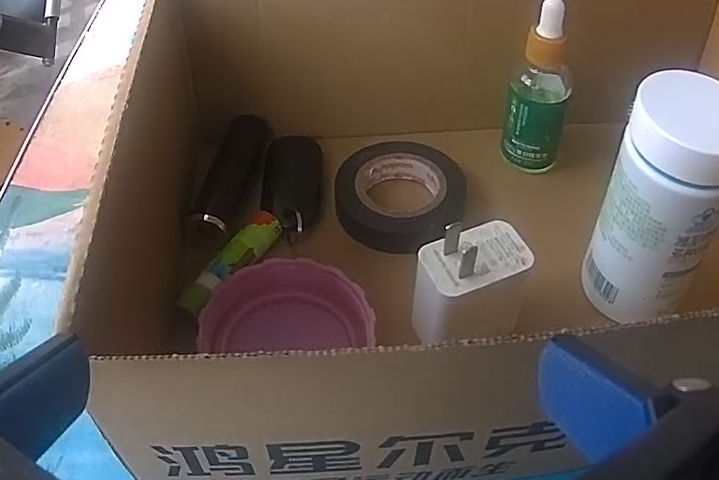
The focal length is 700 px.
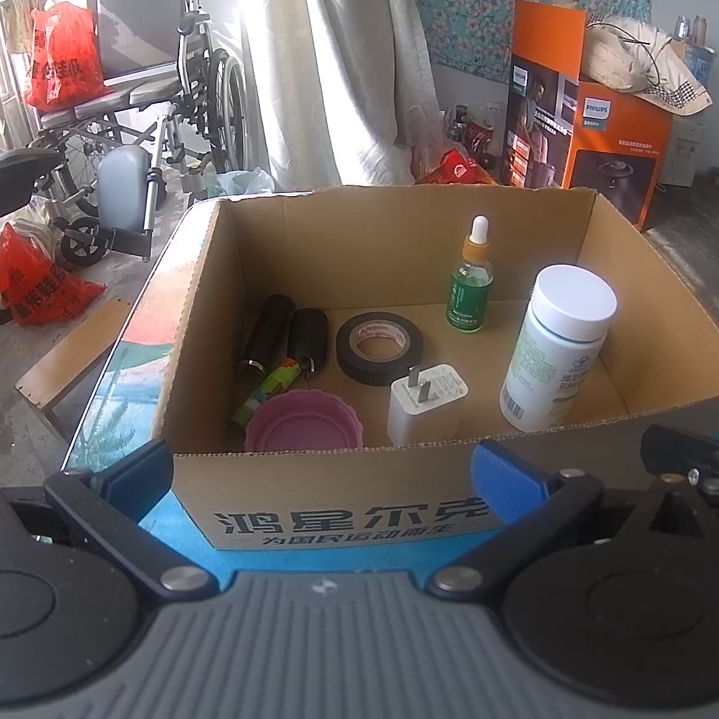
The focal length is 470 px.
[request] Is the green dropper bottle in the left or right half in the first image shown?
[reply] right
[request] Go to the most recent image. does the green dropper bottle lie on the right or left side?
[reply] right
